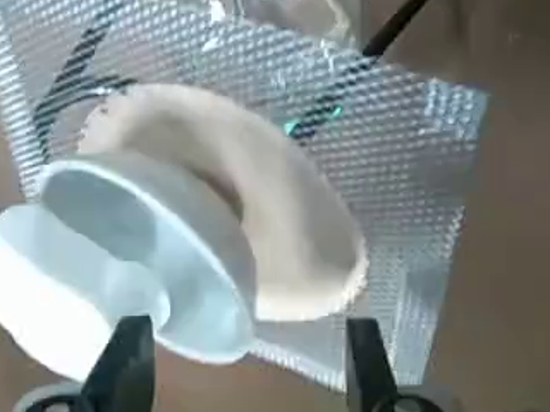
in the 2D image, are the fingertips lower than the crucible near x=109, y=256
yes
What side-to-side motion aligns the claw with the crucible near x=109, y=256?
3.0 centimeters to the left
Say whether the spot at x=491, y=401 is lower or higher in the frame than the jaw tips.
lower
